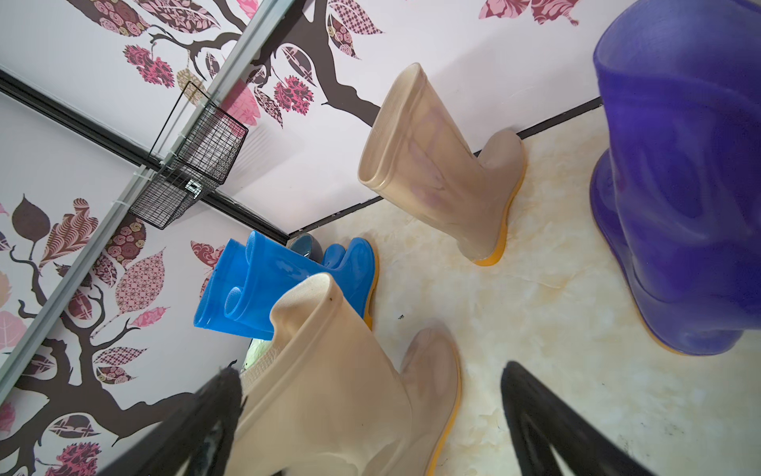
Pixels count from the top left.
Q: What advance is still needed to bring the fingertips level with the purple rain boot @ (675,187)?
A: Around 9.7 cm to go.
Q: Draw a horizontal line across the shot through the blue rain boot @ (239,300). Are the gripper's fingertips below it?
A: Yes.
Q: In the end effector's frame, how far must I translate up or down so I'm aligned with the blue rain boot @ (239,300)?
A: The gripper's vertical error to the blue rain boot @ (239,300), expressed in its own frame, is 14.4 cm down.
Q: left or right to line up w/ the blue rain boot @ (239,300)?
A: Should be left.
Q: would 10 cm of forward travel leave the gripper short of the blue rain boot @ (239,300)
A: yes
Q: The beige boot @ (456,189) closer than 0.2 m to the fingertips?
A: no
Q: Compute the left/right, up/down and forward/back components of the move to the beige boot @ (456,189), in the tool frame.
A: Using the gripper's own axes, the move from the fingertips to the beige boot @ (456,189) is 10.8 cm right, 2.4 cm down and 26.9 cm forward.
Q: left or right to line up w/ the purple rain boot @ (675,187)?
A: The answer is right.
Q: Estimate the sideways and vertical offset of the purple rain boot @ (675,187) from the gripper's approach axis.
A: Move the gripper 18.7 cm right and 3.5 cm up.
